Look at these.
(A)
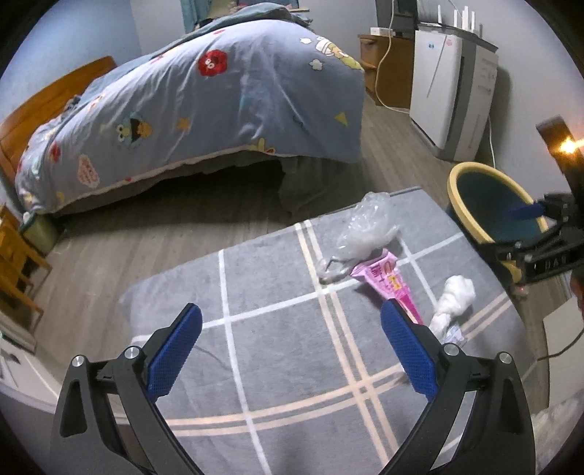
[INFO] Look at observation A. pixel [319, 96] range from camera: 41.4 centimetres
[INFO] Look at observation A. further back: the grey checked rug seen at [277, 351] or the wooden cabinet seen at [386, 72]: The wooden cabinet
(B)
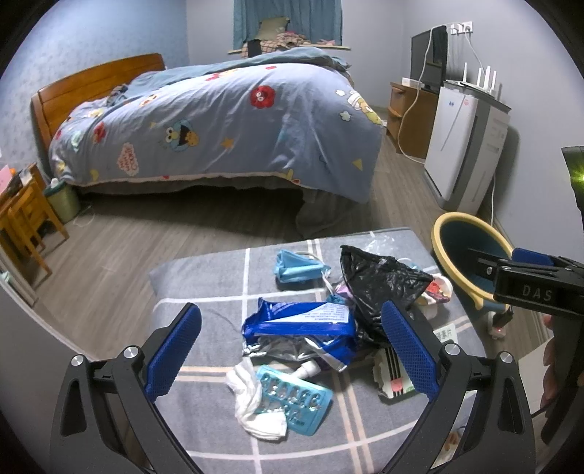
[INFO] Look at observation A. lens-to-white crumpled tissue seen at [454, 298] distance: 19.5 centimetres
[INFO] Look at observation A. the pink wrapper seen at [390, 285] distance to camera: 23.8 centimetres
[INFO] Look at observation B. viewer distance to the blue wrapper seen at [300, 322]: 25.2 centimetres
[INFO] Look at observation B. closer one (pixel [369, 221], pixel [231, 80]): Pixel [231, 80]
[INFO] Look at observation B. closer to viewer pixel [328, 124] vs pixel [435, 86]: Pixel [328, 124]
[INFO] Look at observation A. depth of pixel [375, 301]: 24.4 centimetres
